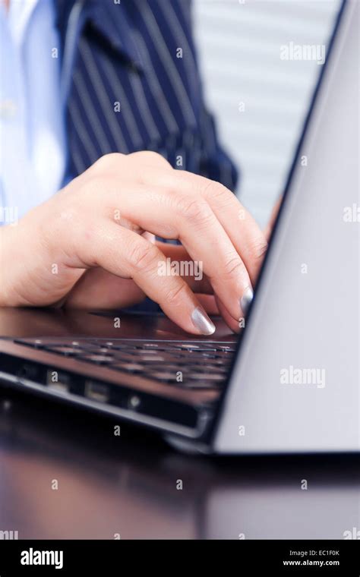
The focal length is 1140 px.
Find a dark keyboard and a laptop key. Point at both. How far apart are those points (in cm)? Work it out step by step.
Dark keyboard: pixel (149, 357), depth ~ 64.4 cm
Laptop key: pixel (96, 358), depth ~ 63.7 cm
Offset across the image ~ 2.9 cm
Depth offset = 64.4 - 63.7 = 0.7 cm
Straight-line distance = sqrt(offset across the image**2 + depth offset**2) = sqrt(2.9**2 + 0.7**2) = 3.0 cm
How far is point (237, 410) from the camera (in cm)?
49.7
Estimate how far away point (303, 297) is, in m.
0.508
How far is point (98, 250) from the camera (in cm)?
95.7
